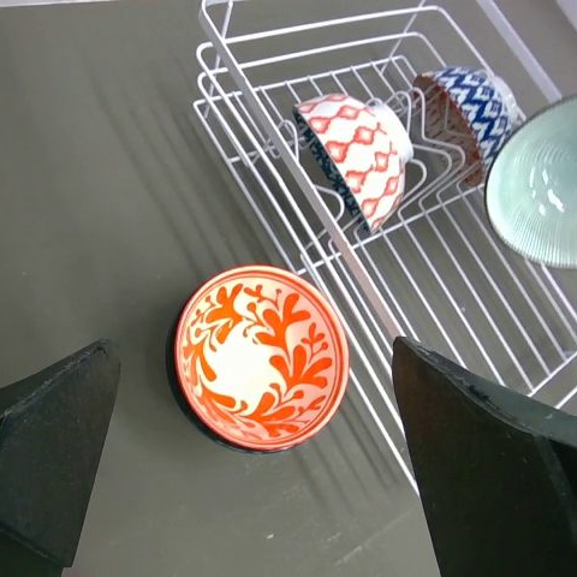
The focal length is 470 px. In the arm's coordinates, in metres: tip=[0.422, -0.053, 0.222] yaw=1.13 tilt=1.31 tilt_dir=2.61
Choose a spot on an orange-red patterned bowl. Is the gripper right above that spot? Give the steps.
Orange-red patterned bowl: at (261, 343)
Where the gripper would land: (165, 430)
Offset right in the image ≈ 0.060 m
Offset up in the image ≈ 0.059 m
Image right, in the arm's axes = (cos(yaw), sin(yaw)) = (cos(1.13), sin(1.13)) = (0.427, 0.904)
Image up, in the arm's axes = (-sin(yaw), cos(yaw)) = (-0.904, 0.427)
Move = offset right × image right + offset up × image up = 0.060 × (0.427, 0.904) + 0.059 × (-0.904, 0.427) = (-0.028, 0.079) m
Target = tip + move = (0.422, -0.053) + (-0.028, 0.079) = (0.394, 0.026) m
Distance to move = √((-0.028)² + 0.079²) = 0.084 m
Lined up (within 0.02 m)? 0.084 ≥ 0.02, so no
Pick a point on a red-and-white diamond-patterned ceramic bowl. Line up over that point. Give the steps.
Red-and-white diamond-patterned ceramic bowl: at (360, 143)
Where the gripper would land: (165, 430)
Offset right in the image ≈ 0.099 m
Offset up in the image ≈ 0.174 m
Image right, in the arm's axes = (cos(yaw), sin(yaw)) = (cos(1.13), sin(1.13)) = (0.427, 0.904)
Image up, in the arm's axes = (-sin(yaw), cos(yaw)) = (-0.904, 0.427)
Move = offset right × image right + offset up × image up = 0.099 × (0.427, 0.904) + 0.174 × (-0.904, 0.427) = (-0.115, 0.164) m
Target = tip + move = (0.422, -0.053) + (-0.115, 0.164) = (0.307, 0.111) m
Distance to move = √((-0.115)² + 0.164²) = 0.200 m
Already lined up (within 0.02 m)? 0.200 ≥ 0.02, so no
